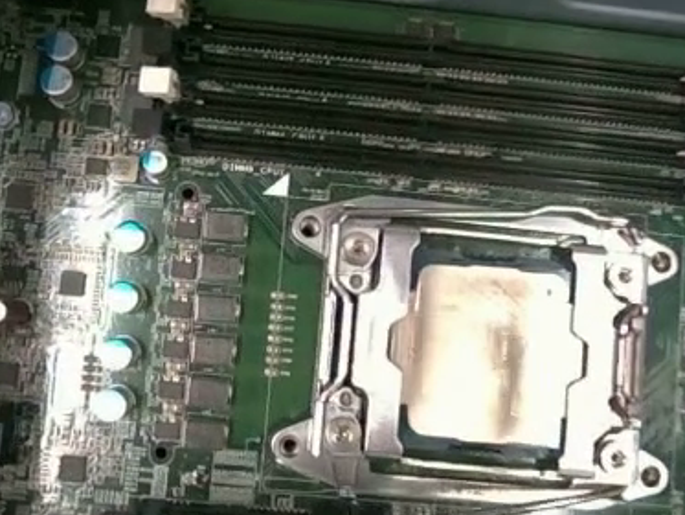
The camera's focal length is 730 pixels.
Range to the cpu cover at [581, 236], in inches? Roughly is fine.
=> ~8 in
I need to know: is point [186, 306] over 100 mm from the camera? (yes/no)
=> yes
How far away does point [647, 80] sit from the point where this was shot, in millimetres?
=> ~200 mm
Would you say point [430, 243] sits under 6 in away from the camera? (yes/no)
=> no
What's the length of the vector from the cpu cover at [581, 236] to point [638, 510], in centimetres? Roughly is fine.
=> ~7 cm
